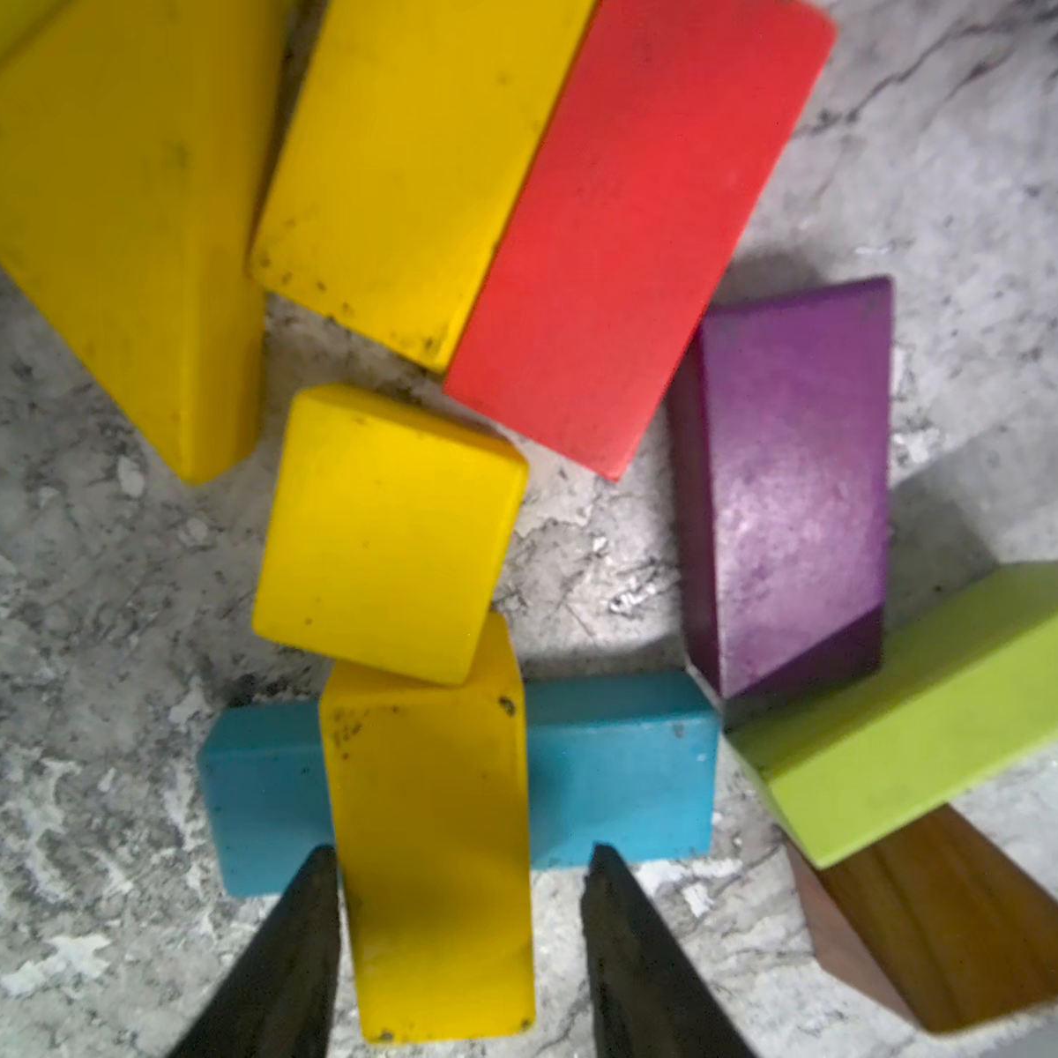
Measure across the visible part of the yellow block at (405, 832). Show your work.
True size ≈ 2.7 cm
Opposite edges: (336, 839), (527, 822)
Apparent size = √((527 - 336)² + (839 - 822)²) = 192 px
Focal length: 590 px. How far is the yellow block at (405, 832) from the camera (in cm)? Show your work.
Depth = focal length × true size / apparent size = 590 × 2.7 / 192 = 8.3 cm
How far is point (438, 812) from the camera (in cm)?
8.2
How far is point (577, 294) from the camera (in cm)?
7.8
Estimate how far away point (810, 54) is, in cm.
7.2
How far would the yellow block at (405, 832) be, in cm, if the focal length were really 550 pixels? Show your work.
Depth = focal length × true size / apparent size = 550 × 2.7 / 192 = 7.7 cm
